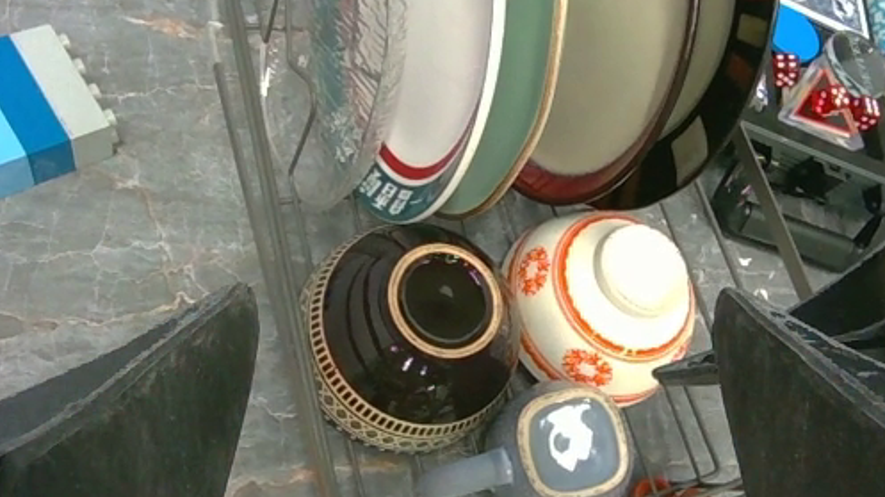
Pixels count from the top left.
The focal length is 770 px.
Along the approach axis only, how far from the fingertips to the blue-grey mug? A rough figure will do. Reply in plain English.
Roughly 35 mm ahead of the tips.

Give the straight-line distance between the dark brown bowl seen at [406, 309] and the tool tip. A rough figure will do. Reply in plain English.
Looks like 182 mm.

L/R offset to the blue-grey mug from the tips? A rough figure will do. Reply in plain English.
That's 23 mm right.

